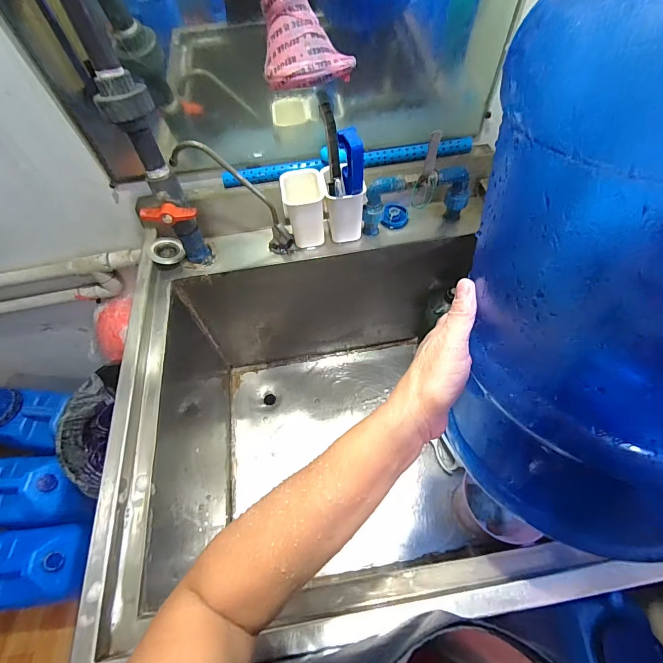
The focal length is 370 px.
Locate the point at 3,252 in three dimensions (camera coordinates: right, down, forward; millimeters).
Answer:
(-715, -173, 800)

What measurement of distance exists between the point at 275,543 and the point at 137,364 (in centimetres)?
41.0

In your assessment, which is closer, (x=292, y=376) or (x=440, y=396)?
(x=440, y=396)

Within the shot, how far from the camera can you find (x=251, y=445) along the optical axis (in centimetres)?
88.2

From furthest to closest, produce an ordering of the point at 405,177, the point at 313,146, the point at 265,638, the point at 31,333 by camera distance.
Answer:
the point at 31,333 > the point at 313,146 > the point at 405,177 > the point at 265,638

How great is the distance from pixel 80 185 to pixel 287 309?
0.57m

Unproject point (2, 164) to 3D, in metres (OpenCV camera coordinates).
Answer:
(-0.576, -0.292, 0.640)

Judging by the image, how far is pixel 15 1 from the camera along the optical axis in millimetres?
1345

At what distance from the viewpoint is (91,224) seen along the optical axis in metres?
0.77

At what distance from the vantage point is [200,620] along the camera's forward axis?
0.24 meters

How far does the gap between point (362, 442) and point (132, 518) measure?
1.232 feet

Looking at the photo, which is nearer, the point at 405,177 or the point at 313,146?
the point at 405,177

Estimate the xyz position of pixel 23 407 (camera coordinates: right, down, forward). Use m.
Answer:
(-0.858, 0.212, 1.021)

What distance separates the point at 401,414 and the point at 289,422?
2.221 ft

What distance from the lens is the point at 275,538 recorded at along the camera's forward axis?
10.28 inches

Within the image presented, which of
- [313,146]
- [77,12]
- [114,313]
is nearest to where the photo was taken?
[77,12]

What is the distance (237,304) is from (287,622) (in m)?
0.76

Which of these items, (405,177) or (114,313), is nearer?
(405,177)

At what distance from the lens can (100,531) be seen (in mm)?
437

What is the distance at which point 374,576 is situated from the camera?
0.43 metres

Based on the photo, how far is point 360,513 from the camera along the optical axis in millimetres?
277

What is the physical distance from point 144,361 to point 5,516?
29.68 inches

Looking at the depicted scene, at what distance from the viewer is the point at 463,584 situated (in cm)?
41.1
